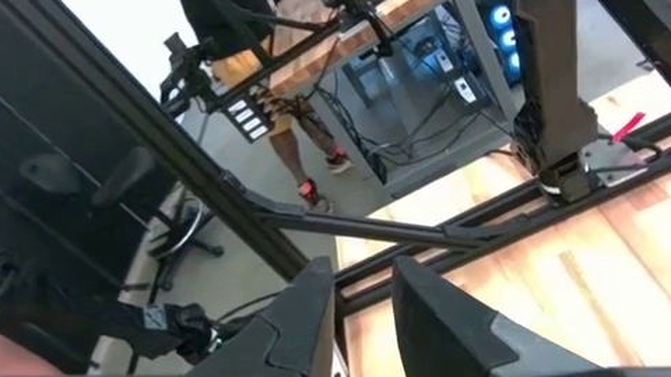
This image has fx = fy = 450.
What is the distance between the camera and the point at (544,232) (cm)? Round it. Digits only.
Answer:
59
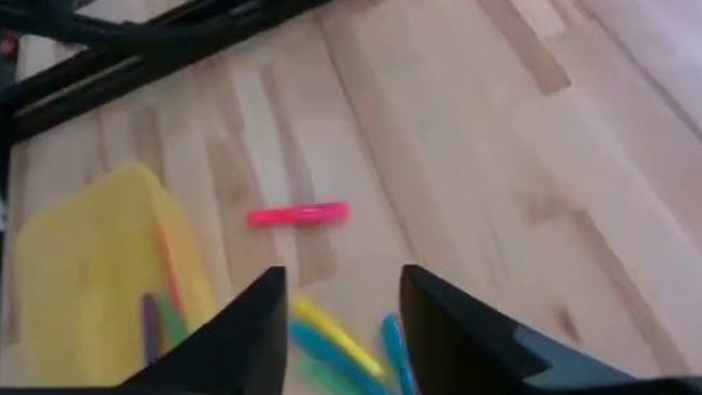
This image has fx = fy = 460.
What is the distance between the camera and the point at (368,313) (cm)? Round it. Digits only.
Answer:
33
